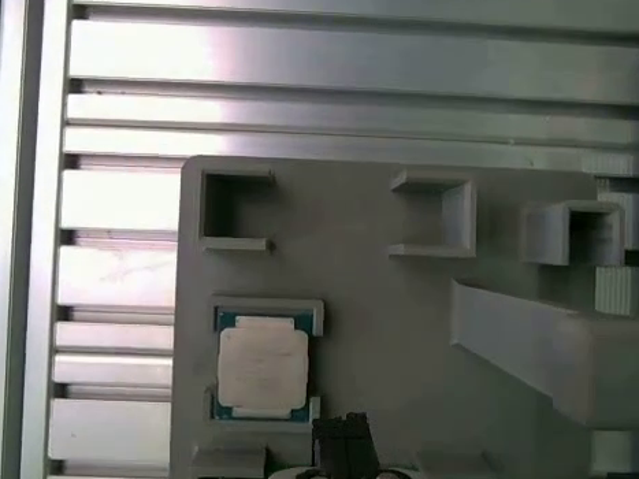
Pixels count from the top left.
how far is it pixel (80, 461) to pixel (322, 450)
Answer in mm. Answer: about 201 millimeters
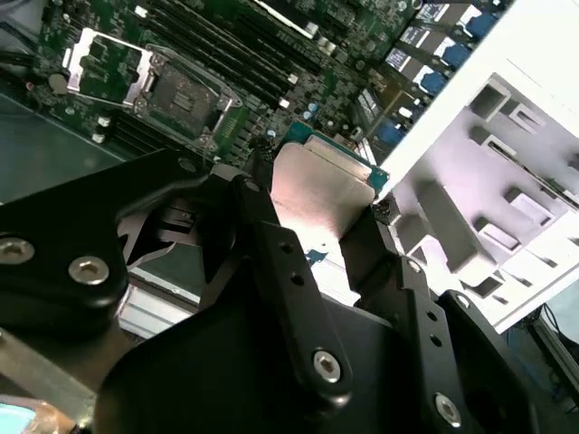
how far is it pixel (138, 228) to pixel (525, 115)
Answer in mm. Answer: about 380 millimeters
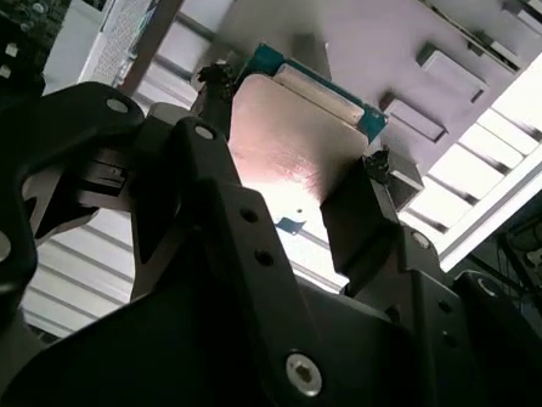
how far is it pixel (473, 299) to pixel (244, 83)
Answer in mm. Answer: about 78 millimeters
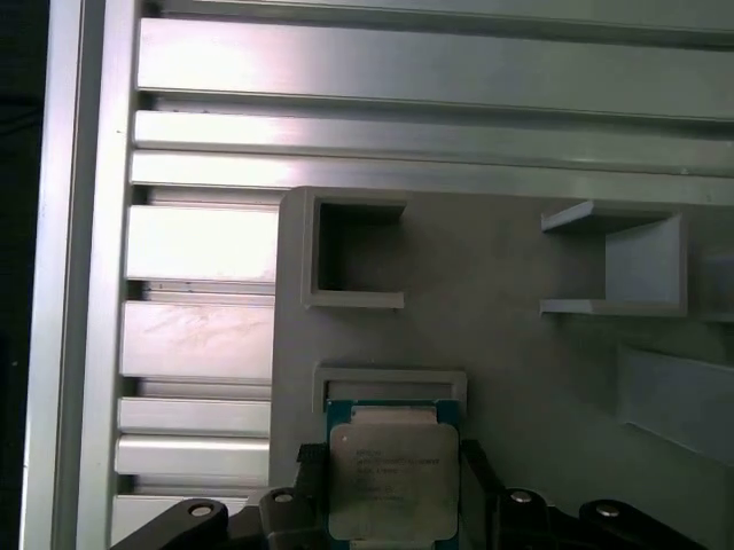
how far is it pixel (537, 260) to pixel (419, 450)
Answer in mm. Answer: about 92 millimeters
